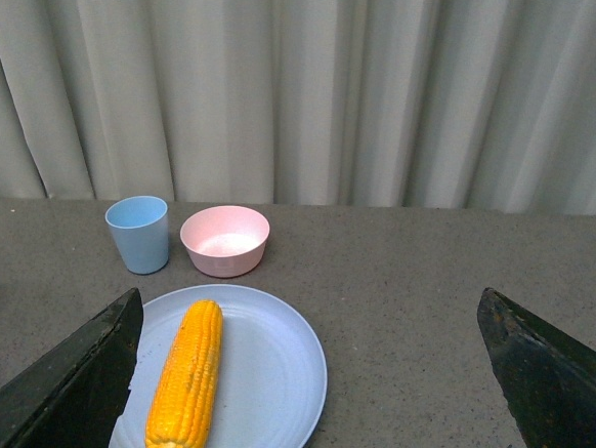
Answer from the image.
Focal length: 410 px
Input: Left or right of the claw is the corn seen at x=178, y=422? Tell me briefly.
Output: It's left for the corn.
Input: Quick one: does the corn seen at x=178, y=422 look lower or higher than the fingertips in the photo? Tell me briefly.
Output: The corn seen at x=178, y=422 is lower in the photo.
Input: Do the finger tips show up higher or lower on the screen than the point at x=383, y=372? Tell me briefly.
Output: In the picture, the finger tips appear higher than the point at x=383, y=372.
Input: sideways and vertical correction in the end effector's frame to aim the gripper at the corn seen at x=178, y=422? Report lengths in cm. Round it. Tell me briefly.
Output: The gripper should go 8cm left and 23cm down.
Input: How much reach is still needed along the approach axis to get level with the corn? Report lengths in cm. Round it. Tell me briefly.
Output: Something like 11cm.
